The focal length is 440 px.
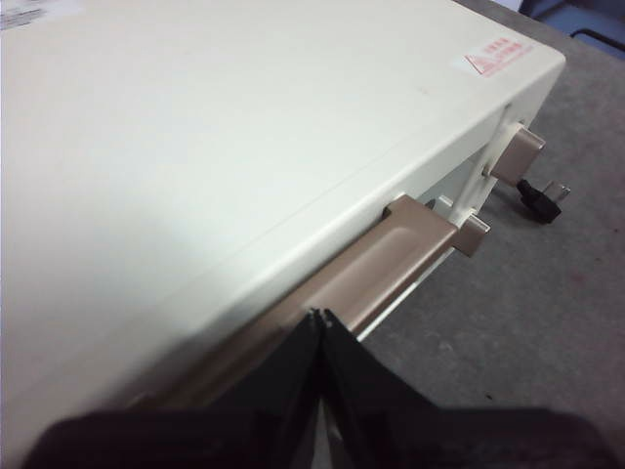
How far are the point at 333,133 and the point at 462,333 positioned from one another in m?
0.242

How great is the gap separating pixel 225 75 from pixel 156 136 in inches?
2.00

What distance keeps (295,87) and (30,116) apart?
0.111 meters

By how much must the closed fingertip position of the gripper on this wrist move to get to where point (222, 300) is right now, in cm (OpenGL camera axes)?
(-3.1, 1.0, -1.2)

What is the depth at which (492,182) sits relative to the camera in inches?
12.16

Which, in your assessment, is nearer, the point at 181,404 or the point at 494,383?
the point at 181,404

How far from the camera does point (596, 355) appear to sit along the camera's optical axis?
363 millimetres

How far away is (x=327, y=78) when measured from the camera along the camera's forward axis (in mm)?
214

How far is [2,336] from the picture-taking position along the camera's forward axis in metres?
0.123

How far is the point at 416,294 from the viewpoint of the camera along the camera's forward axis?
385 mm

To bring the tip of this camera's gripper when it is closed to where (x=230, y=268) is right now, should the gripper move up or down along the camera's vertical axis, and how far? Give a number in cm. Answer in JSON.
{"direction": "up", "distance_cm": 1.9}

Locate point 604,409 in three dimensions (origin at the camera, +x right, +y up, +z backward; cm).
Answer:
(21.4, -13.2, -33.5)

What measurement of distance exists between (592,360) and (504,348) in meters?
0.072

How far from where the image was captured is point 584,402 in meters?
0.337

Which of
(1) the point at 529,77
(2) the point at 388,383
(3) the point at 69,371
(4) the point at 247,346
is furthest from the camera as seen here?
(1) the point at 529,77

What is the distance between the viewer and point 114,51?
21.4 centimetres

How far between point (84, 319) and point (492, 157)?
229 millimetres

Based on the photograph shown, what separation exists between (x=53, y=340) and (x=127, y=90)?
0.385ft

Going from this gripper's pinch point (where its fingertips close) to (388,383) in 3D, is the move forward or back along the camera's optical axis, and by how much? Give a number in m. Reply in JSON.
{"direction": "back", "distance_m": 0.036}

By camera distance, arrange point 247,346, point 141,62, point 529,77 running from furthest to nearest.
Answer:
point 529,77 > point 141,62 > point 247,346

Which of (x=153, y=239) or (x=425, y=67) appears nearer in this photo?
(x=153, y=239)

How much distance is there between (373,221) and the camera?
0.594 feet

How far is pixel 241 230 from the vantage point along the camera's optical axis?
0.153 meters

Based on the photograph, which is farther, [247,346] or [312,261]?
[312,261]

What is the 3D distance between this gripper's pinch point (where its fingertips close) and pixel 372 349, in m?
0.237

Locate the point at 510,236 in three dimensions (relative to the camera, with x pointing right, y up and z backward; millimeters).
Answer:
(188, -2, -438)

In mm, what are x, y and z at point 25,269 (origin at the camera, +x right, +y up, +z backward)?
(-90, -10, -137)
